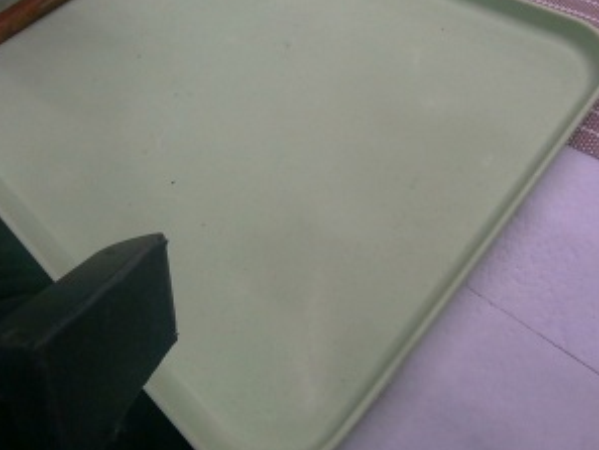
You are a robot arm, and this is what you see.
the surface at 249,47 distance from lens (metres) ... 0.274
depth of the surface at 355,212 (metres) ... 0.202
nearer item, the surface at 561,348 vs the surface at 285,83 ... surface at 561,348
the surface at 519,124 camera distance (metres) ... 0.204
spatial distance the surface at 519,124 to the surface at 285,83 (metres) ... 0.129
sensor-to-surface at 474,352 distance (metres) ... 0.164
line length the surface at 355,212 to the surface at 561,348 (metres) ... 0.101
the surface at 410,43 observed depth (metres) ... 0.246
